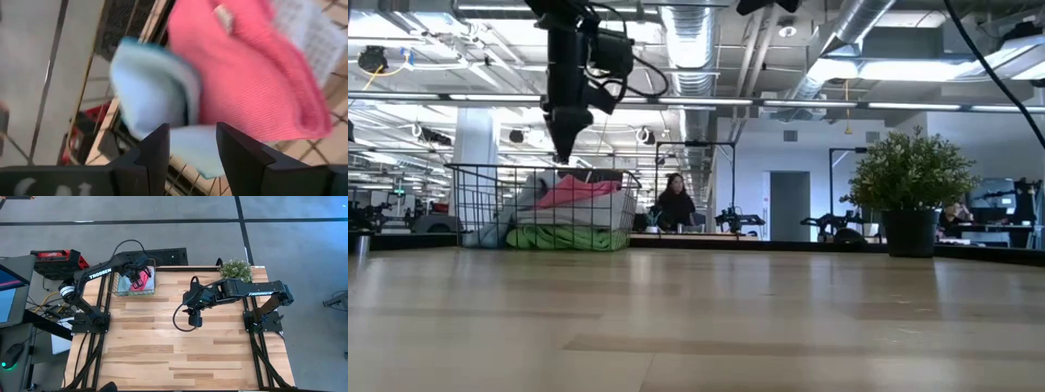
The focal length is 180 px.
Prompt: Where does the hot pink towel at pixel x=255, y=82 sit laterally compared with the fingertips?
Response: 5.2 centimeters to the right

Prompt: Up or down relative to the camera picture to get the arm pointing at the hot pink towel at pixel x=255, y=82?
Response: Up

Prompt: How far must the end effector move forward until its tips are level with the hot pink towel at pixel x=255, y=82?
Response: Approximately 3.8 centimeters

